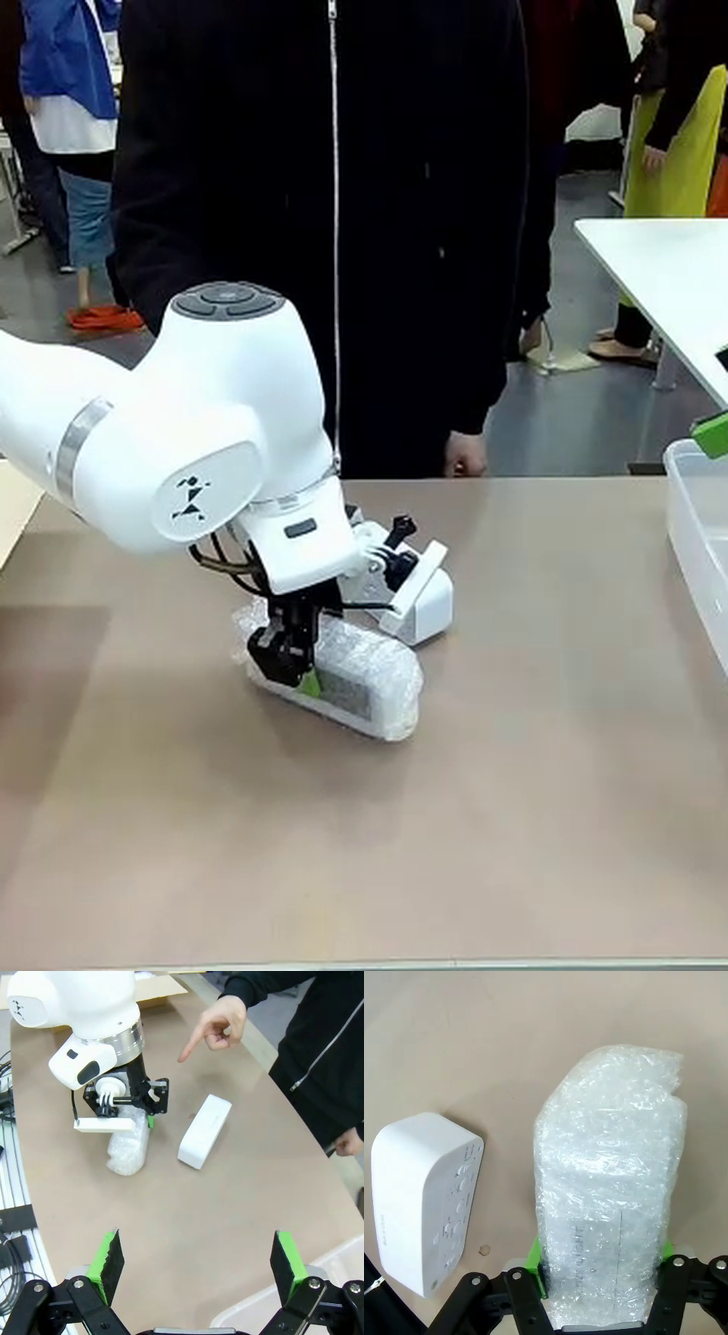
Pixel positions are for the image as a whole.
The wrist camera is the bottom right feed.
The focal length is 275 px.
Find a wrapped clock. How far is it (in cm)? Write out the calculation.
Position in the image: (609, 1184)
Edges: (535, 1186), (673, 1186)
Apparent span = 673 − 535 = 138 px
Actual span ≈ 5.2 cm
Distance from the camera = focal length × actual span / apparent span = 275 × 5.2 / 138 = 10.4 cm
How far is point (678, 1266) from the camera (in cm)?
9.9
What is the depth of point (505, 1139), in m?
0.187
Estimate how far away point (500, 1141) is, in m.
0.189
